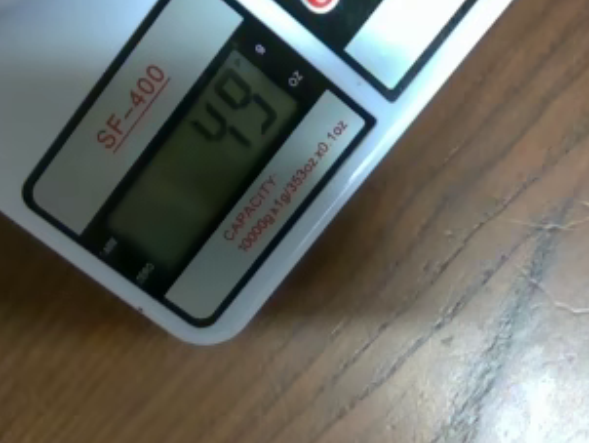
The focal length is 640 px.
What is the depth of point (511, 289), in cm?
17.5
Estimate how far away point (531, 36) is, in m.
0.165
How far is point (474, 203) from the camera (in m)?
0.172
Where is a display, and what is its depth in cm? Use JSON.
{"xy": [174, 201], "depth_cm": 15.3}
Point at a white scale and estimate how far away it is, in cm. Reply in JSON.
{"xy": [170, 110], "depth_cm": 14.9}
